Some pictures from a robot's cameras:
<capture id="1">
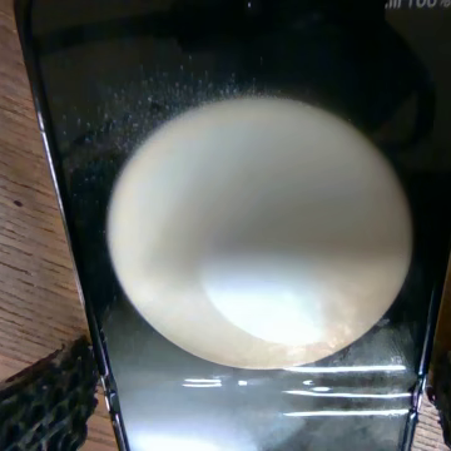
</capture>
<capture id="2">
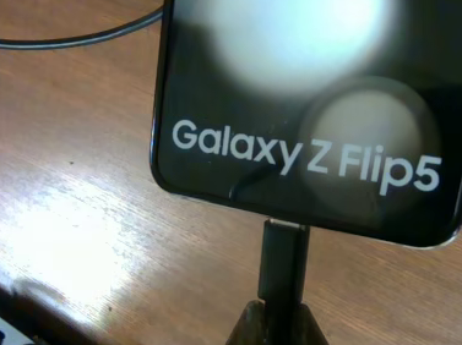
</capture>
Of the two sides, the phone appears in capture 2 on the right.
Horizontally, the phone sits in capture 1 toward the left.
